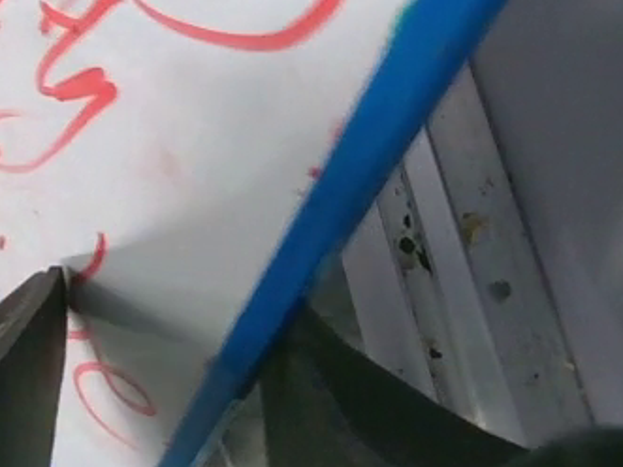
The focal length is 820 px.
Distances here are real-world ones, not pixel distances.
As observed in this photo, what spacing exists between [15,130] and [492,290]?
132 mm

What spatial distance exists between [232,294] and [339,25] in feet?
0.15

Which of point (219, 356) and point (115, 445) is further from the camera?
point (115, 445)

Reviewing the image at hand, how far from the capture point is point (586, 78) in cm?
22.2

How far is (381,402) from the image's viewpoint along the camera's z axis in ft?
0.29

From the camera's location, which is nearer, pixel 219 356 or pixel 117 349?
pixel 219 356

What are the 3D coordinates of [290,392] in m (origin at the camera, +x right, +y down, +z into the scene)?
(-0.003, 0.017, 0.092)

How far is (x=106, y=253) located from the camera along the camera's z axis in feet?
0.44

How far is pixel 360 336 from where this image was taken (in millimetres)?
220

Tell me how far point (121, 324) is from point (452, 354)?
10.5 cm

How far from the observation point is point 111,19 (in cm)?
10.9

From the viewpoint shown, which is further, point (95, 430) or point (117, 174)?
point (95, 430)

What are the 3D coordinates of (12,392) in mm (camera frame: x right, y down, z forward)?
(-38, 20, 99)

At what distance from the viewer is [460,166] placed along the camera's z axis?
229mm

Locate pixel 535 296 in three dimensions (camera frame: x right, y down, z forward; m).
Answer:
(0.056, 0.016, 0.219)

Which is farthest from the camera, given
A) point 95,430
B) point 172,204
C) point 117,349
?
point 95,430

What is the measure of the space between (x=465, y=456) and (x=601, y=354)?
0.15 m

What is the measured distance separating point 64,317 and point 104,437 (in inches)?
1.49

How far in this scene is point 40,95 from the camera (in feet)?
0.42

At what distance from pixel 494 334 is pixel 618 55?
7.8 cm

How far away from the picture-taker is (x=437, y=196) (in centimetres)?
22.8

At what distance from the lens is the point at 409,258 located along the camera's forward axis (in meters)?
0.23

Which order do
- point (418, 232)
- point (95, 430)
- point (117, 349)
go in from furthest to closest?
1. point (418, 232)
2. point (95, 430)
3. point (117, 349)
